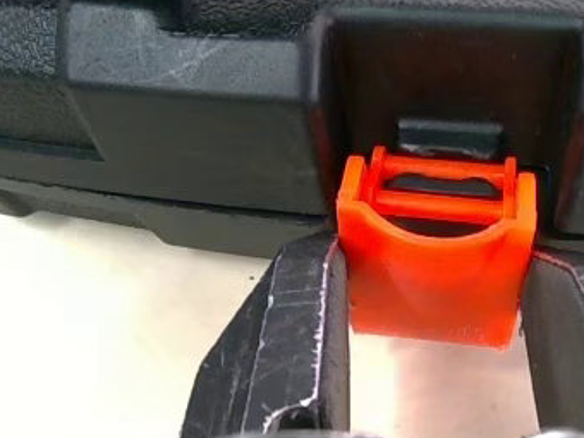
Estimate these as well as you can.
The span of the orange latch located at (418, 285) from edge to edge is 2.5 centimetres.
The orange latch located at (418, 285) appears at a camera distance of 9.4 centimetres.
